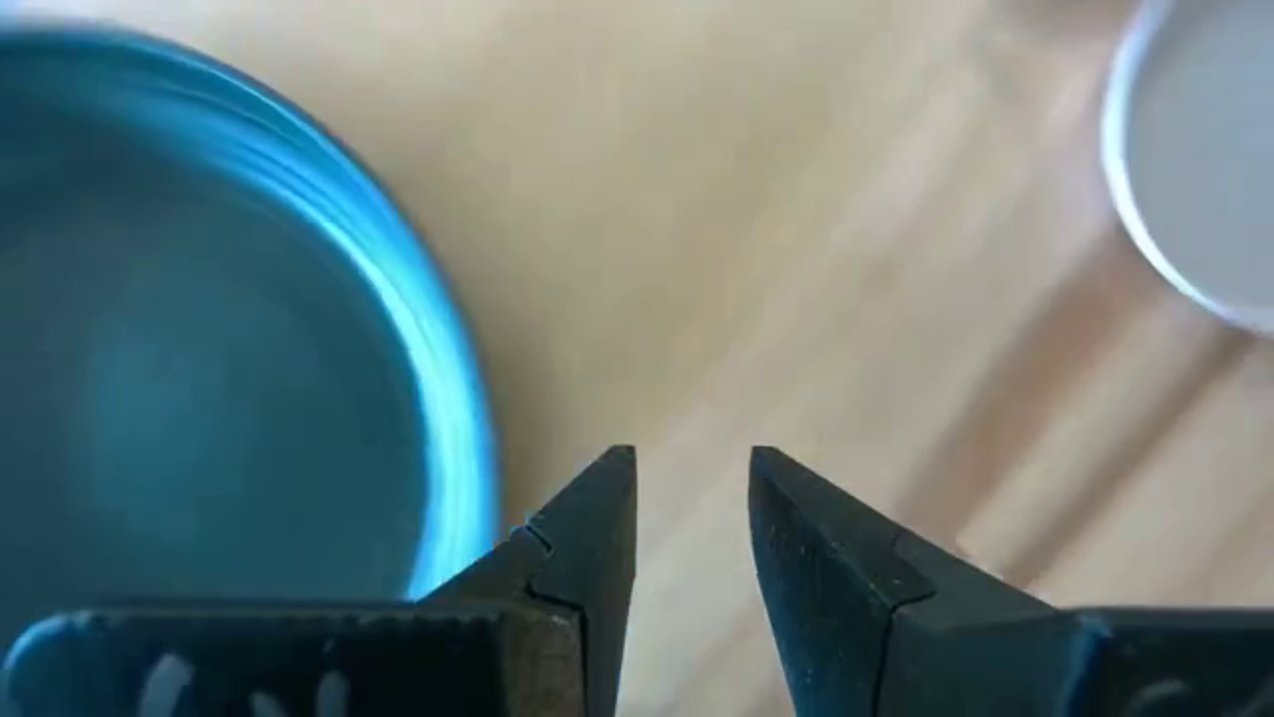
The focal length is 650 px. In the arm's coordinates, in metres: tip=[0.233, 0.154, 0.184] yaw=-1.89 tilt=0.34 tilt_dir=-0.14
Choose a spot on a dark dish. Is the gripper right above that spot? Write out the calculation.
Dark dish: at (200, 341)
Going straight down, the gripper lands at: (691, 398)
Error right in the image ≈ -0.232 m
Error up in the image ≈ 0.027 m
Image right, in the arm's axes = (cos(yaw), sin(yaw)) = (cos(-1.89), sin(-1.89)) = (-0.314, -0.949)
Image up, in the arm's axes = (-sin(yaw), cos(yaw)) = (0.949, -0.314)
Move = error right · image right + error up · image up = -0.232 · (-0.314, -0.949) + 0.027 · (0.949, -0.314) = (0.098, 0.212) m
New position = tip + move = (0.233, 0.154) + (0.098, 0.212) = (0.331, 0.366) m
Distance to move = √(0.098² + 0.212²) = 0.234 m
Lined up (within 0.02 m)? 0.234 ≥ 0.02, so no
